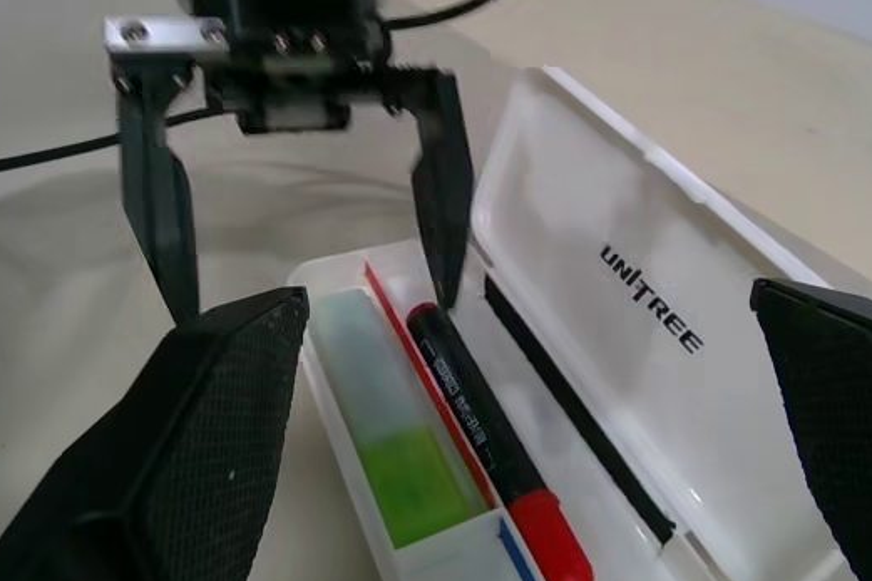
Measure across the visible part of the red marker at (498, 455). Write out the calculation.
Physical size ≈ 1.4 cm
Edges: (483, 464), (519, 444)
Apparent size = √((519 - 483)² + (464 - 444)²) = 41 px
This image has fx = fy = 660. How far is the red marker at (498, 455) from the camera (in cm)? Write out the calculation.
Distance = focal length × physical size / apparent size = 660 × 1.4 / 41 = 22.5 cm
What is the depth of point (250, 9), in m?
0.172
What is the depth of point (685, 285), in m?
0.218
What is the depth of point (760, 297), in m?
0.100
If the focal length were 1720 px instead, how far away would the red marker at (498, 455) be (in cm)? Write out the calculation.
Distance = focal length × physical size / apparent size = 1720 × 1.4 / 41 = 58.7 cm
